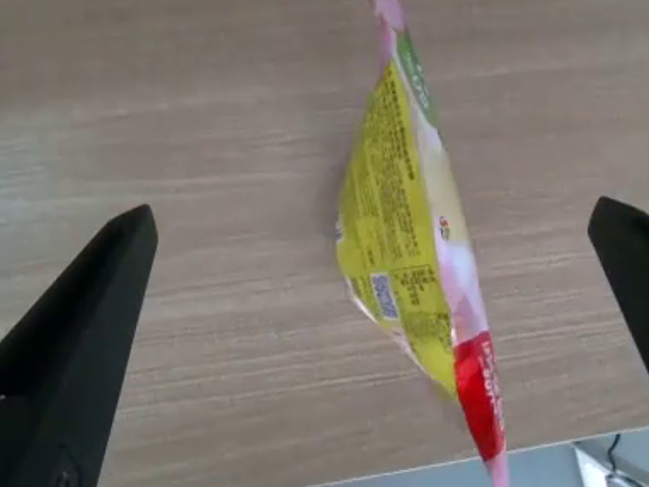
Find the distance between point <150, 21> and the camera. Give it in centimetres. Answer: 35.2 cm
Let me know whether point <469, 482> is farther from the camera than 80 cm. True or false? Answer: True
In this picture, how far from the camera is point <4, 34>? Give it in centimetres. Answer: 34.4 cm
Could you estimate how far point <544, 159> is from the camera? Give it in centimetres. Answer: 37.9 cm
Quick one: depth of point <264, 479>? Give it in centimetres. Answer: 36.1 cm
depth of point <283, 155>
Give it in centimetres. Answer: 36.1 cm
